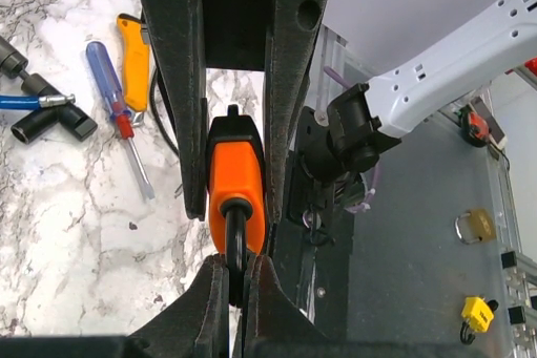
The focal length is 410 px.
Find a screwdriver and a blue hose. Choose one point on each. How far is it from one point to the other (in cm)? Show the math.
Screwdriver: at (96, 51), depth ≈ 45.6 cm
Blue hose: at (12, 103), depth ≈ 37.7 cm
Difference across the image ≈ 9.1 cm
Depth difference = 45.6 - 37.7 = 7.9 cm
Straight-line distance = √(difference across the image² + depth difference²) = √(9.1² + 7.9²) = 12.1 cm
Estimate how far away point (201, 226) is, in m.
0.471
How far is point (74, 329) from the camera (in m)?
0.364
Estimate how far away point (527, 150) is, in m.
2.166
